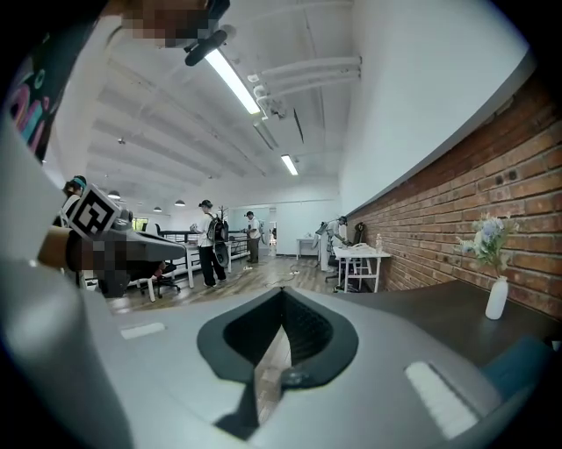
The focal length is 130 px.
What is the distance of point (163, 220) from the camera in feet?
14.260

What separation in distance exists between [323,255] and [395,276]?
6.362 ft

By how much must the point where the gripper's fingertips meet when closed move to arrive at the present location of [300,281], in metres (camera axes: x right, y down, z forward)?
(0.353, 1.084, 2.374)

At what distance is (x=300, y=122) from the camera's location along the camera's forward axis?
2.159 meters

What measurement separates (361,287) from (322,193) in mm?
3087

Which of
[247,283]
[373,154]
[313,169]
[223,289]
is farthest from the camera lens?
[313,169]

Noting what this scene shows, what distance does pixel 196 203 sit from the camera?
4.630m

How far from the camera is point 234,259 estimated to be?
4026 millimetres

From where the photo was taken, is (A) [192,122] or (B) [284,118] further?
(A) [192,122]

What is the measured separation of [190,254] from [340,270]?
2520 millimetres

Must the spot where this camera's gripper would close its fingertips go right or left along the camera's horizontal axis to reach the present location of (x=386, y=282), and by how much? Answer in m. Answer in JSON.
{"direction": "right", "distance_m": 1.189}

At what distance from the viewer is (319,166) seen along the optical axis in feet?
12.508

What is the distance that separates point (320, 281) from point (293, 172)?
2973 mm

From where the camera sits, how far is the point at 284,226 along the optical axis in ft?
15.008

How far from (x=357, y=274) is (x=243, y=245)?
367.3 cm

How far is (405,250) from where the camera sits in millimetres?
915

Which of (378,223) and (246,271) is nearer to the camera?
(378,223)

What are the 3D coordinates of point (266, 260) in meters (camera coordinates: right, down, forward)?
(-0.526, 1.186, 4.086)

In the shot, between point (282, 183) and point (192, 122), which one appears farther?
point (282, 183)

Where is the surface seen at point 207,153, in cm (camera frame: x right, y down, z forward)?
(-221.9, -205.1, 333.5)

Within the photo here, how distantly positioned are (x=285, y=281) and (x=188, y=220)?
4.365m

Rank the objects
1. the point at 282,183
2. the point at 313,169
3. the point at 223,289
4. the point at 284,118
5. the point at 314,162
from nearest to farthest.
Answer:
1. the point at 284,118
2. the point at 223,289
3. the point at 314,162
4. the point at 313,169
5. the point at 282,183

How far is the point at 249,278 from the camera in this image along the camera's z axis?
2.606 m

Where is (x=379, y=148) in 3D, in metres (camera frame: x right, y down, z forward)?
(0.939, -0.730, 1.021)

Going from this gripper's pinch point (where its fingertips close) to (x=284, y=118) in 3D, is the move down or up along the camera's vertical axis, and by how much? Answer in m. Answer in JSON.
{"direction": "up", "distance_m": 1.640}

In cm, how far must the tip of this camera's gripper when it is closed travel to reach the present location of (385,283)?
178.8

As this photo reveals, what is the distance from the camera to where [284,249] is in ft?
14.969
